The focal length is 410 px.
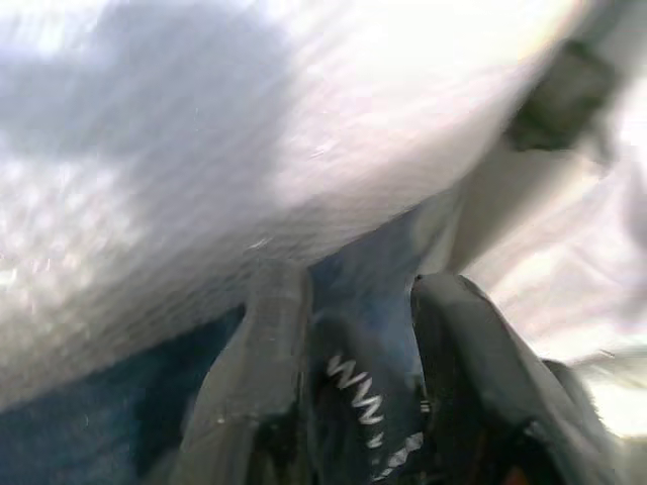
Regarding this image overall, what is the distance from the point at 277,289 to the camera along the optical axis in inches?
3.08

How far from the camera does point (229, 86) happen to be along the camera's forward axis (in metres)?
0.114

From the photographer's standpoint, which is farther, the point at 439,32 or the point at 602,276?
the point at 602,276

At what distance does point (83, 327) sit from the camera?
0.152 metres

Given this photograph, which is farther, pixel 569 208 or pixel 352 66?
pixel 569 208

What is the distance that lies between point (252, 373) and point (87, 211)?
8.4 centimetres

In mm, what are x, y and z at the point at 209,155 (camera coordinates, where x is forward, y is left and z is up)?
(126, 36, 26)

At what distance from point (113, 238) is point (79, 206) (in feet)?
0.057

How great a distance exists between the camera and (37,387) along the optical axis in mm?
166

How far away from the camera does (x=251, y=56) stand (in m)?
0.112

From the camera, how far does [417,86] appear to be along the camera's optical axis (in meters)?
0.166

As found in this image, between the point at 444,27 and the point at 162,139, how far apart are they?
10.9 cm

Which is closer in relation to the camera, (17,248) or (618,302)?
(17,248)

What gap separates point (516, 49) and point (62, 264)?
0.703 feet

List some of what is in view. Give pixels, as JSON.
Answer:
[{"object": "dark blue garment", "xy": [354, 395]}]

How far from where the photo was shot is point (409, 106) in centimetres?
17.4

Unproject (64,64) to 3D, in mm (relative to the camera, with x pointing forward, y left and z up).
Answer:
(86, 55, 37)

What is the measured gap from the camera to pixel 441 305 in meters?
0.077
